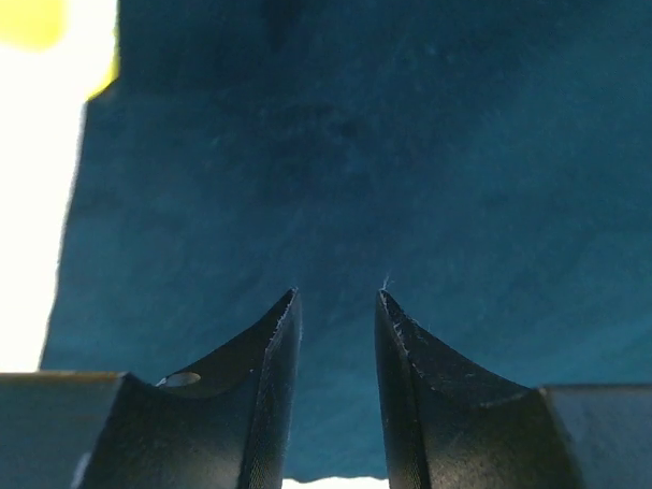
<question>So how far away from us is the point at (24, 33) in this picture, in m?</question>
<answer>0.134 m.</answer>
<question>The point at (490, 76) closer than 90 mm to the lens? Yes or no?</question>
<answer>No.</answer>
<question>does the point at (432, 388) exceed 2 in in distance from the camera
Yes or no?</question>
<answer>Yes.</answer>
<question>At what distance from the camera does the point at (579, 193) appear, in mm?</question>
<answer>I'd say 212 mm.</answer>
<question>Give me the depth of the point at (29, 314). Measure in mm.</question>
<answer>That's 201 mm.</answer>
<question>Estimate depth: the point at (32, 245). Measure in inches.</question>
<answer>About 7.1 in.</answer>
